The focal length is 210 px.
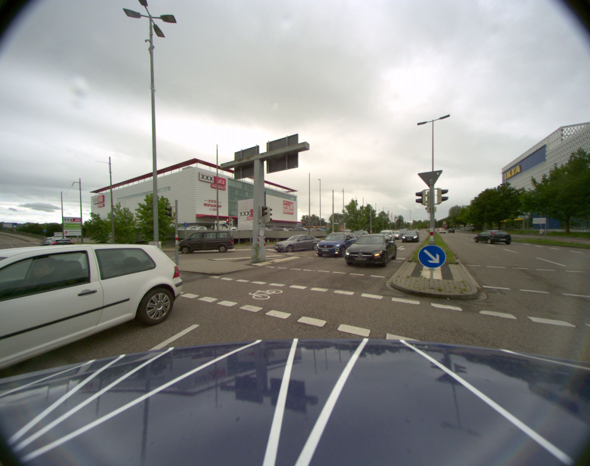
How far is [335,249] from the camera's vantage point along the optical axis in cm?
1330

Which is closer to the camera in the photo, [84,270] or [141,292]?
[84,270]

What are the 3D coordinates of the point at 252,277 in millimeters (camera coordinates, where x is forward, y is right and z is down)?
(8400, -1771, 1696)

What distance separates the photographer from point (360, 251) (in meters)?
9.63

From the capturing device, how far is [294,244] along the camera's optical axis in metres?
16.9

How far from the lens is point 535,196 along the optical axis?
43.9m

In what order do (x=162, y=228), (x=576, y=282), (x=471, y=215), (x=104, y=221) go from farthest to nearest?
(x=471, y=215) > (x=104, y=221) > (x=162, y=228) > (x=576, y=282)

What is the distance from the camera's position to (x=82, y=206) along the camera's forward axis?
35.6 metres

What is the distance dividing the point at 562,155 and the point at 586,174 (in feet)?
168

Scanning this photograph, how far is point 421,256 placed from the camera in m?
5.32

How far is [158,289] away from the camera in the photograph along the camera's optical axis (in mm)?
3654

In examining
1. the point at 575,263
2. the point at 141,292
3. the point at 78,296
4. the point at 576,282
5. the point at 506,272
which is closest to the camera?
the point at 78,296

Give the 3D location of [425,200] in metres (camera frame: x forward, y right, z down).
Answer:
(8.00, 4.99, -1.33)

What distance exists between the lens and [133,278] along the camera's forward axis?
3.59 m

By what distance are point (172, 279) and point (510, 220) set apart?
81270mm

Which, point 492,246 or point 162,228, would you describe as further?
point 162,228

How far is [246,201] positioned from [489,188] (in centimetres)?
8493

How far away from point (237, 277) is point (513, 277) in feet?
32.9

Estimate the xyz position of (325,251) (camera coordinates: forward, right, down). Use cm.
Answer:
(1369, 192, 109)

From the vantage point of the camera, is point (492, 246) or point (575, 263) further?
point (492, 246)

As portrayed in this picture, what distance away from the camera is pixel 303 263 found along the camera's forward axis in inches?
460

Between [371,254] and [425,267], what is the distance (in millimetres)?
4034

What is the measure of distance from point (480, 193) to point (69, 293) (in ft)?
309
